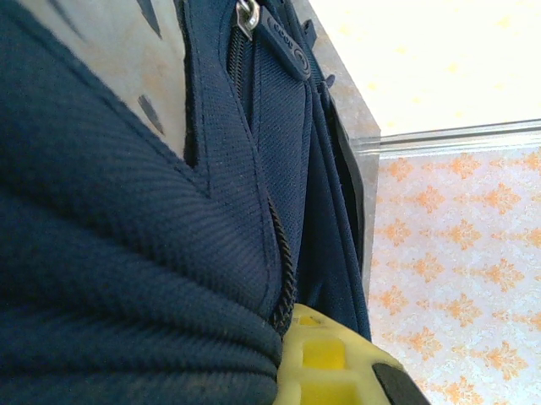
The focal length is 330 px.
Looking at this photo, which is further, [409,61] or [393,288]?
[393,288]

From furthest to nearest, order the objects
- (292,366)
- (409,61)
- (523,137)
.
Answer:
(523,137), (409,61), (292,366)

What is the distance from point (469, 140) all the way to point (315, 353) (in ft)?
2.388

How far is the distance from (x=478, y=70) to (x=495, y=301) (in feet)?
1.282

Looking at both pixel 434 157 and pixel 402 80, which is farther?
pixel 434 157

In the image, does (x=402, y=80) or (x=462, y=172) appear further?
(x=462, y=172)

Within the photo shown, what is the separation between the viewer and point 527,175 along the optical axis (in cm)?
60.5

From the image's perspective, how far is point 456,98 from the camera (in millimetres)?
583

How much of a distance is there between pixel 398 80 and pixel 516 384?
531 millimetres

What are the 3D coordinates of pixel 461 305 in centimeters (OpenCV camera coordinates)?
(35.8, 18.8, 60.2)

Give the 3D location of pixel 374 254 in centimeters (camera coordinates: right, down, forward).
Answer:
(23.5, 11.1, 71.8)

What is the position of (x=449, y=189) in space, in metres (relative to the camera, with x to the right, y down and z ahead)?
(0.373, -0.028, 0.674)

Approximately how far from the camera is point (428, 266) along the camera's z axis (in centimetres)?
65.2

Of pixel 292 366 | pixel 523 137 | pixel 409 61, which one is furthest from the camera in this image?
pixel 523 137

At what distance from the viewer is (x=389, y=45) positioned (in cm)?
48.7

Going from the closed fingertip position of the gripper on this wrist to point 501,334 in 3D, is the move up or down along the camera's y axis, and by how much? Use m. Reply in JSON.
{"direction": "down", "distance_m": 0.188}

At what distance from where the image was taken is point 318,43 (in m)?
0.448

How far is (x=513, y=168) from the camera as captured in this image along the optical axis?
0.620 metres

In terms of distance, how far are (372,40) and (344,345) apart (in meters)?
0.510

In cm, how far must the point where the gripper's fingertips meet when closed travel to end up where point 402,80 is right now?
57.2

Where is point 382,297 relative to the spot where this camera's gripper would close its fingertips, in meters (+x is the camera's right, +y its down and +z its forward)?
(0.238, 0.159, 0.589)

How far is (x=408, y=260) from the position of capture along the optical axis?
0.677 m

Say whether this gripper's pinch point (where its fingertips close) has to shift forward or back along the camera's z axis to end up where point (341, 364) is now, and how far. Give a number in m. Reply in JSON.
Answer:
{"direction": "back", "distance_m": 0.029}

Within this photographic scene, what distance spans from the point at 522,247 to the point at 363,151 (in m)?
0.324

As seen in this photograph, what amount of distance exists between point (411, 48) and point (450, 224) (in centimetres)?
35.3

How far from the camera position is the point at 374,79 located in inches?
22.36

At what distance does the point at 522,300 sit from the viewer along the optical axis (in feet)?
1.825
